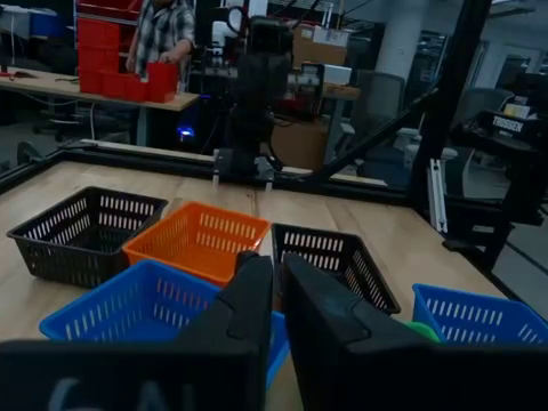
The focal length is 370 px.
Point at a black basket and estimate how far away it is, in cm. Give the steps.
Location: (78, 234)
Edges: (30, 271), (156, 199)
Span in the image = √((156 - 30)² + (271 - 199)²) = 145 px
Actual span ≈ 17.7 cm
Distance = focal length · actual span / span in the image = 370 · 17.7 / 145 = 45.2 cm
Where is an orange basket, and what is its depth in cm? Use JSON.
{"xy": [196, 240], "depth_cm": 51.5}
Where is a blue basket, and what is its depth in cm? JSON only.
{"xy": [470, 319], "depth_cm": 37.3}
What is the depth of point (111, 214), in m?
0.529
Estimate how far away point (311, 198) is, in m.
0.764
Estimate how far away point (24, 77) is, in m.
2.476
